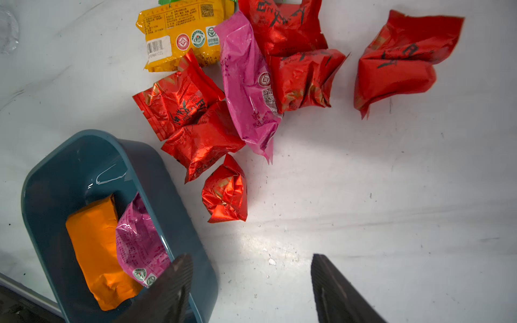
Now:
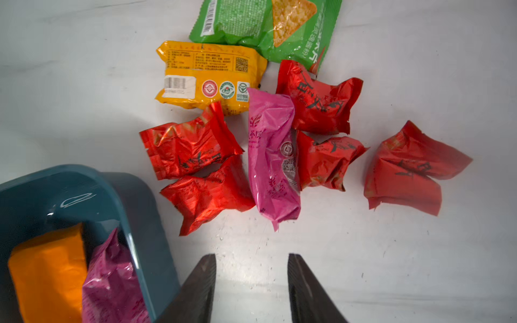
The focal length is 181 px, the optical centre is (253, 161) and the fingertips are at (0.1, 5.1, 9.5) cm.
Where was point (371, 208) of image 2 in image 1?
[363, 118]
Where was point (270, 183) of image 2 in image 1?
[254, 117]
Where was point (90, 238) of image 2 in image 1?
[119, 203]
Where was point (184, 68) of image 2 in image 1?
[158, 30]
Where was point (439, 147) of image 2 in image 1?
[426, 22]
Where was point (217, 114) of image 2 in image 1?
[193, 63]
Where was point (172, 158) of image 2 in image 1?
[166, 116]
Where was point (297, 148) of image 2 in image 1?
[271, 73]
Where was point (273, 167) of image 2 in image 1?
[253, 101]
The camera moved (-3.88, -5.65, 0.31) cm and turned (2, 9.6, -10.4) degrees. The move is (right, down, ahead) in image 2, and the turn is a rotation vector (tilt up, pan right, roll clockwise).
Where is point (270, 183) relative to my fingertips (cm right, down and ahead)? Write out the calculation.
Match in image 1: (254, 117)
Lens distortion: small
Corrected for the turn = (254, 117) rotated by (-2, -9.6, 10.4) degrees = (231, 121)
Parallax in y = 121 − 183 = -62 px
Pixels from centre = 121 − 161 = -40 px
Depth = (focal length × move down − pixels from centre × move ahead) / parallax = (181 × (-5.65) − (-40) × 0.31) / (-62) = (-1022.65 − (-12.4)) / (-62) = -1010.25 / (-62) = 16.3 cm
Right of the camera = (x − centre x) × depth / focal length = (270 − 253) × 16.3 / 181 = 1.5 cm
Down from the camera = (y − centre y) × depth / focal length = (183 − 161) × 16.3 / 181 = 2.0 cm
From the fingertips = (right, down, depth) − fingertips = (1.5, 2.0, 16.3) − (0.1, 5.1, 9.5) = (1.4, -3.1, 6.8) cm
Would the fingertips close on that exact spot? no
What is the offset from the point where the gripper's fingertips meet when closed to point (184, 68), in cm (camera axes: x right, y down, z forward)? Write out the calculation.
Match in image 1: (158, 30)
Lens distortion: small
Corrected for the turn = (158, 30) rotated by (-2, -9.6, 10.4) degrees = (147, 9)
Parallax in y = 9 − 68 = -59 px
Pixels from centre = 9 − 161 = -152 px
Depth = (focal length × move down − pixels from centre × move ahead) / parallax = (181 × (-5.65) − (-152) × 0.31) / (-59) = (-1022.65 − (-47.12)) / (-59) = -975.53 / (-59) = 16.5 cm
Right of the camera ≈ -6.3 cm
Down from the camera ≈ -7.9 cm
From the fingertips = (right, down, depth) − fingertips = (-6.3, -7.9, 16.5) − (0.1, 5.1, 9.5) = (-6.4, -13.0, 7.0) cm
Would the fingertips close on that exact spot? no
